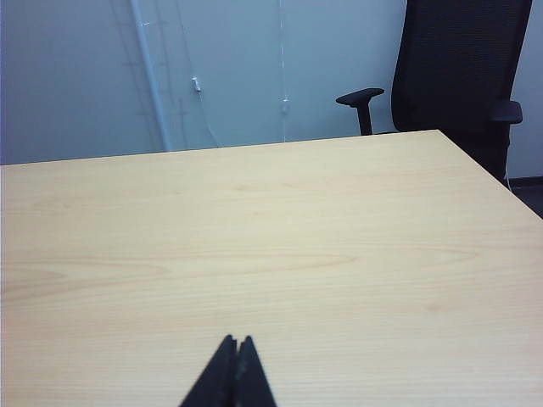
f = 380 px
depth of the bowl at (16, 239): Can't see any bowl.
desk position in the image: (339, 255)
